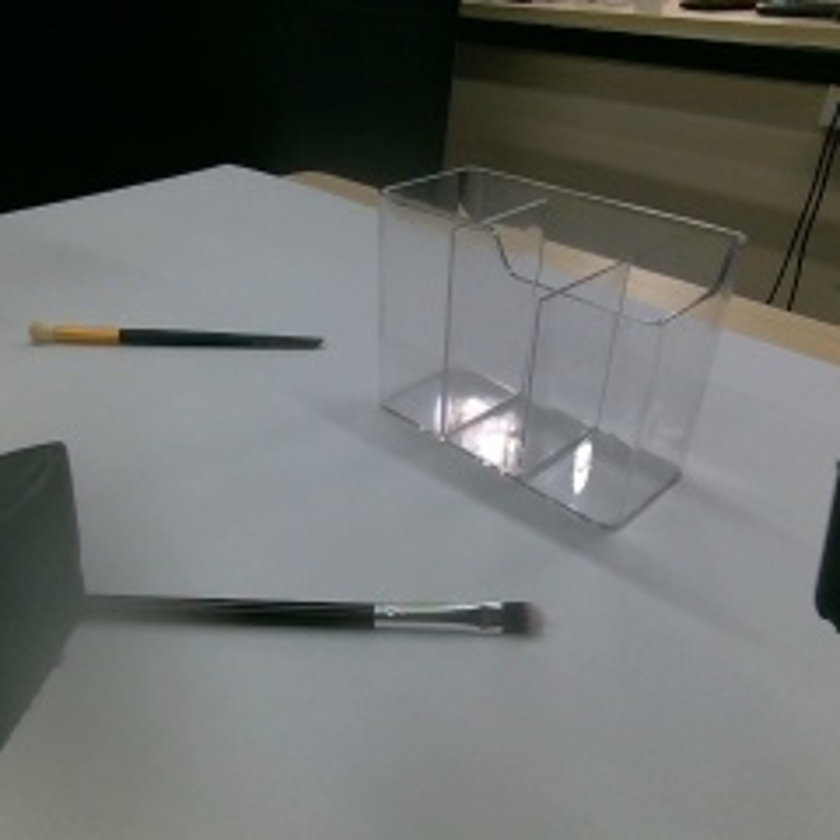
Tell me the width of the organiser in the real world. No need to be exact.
132 mm

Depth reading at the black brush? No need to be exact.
241 mm

